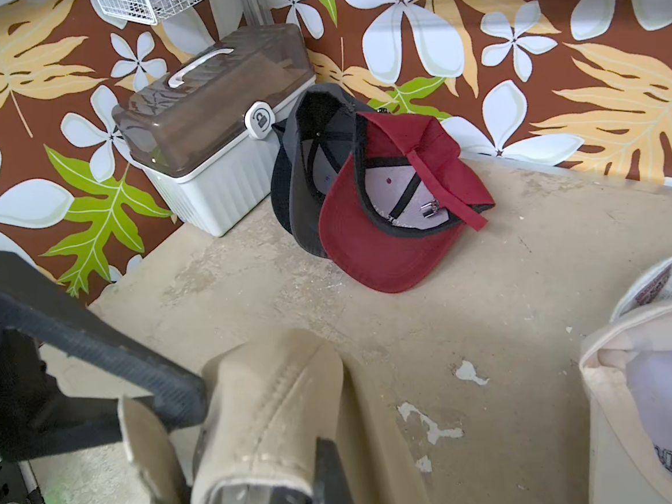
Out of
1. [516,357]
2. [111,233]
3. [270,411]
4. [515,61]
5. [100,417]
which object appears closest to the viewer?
[270,411]

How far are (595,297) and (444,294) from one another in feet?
0.496

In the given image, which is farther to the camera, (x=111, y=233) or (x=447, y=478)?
(x=111, y=233)

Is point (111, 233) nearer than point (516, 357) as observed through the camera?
No

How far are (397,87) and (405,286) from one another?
37.8cm

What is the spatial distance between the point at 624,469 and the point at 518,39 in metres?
0.480

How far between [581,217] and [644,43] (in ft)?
0.625

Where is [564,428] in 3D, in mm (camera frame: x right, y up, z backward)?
(200, -145, -362)

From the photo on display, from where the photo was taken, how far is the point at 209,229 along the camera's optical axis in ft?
2.130

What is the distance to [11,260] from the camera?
115mm

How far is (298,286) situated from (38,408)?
0.426 meters

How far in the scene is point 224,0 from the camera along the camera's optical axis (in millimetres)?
721

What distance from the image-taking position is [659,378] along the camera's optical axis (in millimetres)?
356

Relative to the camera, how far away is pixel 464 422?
1.251ft

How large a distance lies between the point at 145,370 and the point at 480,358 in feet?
1.239

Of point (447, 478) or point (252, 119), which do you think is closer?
point (447, 478)

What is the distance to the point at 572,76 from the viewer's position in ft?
1.738

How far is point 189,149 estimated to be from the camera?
1.841 feet

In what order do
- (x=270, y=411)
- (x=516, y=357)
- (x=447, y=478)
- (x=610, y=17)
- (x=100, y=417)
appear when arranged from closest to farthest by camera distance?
(x=270, y=411), (x=100, y=417), (x=447, y=478), (x=516, y=357), (x=610, y=17)

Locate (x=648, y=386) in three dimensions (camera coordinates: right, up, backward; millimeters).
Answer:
(260, -105, -350)

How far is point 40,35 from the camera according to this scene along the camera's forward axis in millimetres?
517

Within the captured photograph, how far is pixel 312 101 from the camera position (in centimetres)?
54.8

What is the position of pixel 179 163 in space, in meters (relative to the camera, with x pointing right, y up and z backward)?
(-0.236, 0.125, -0.562)
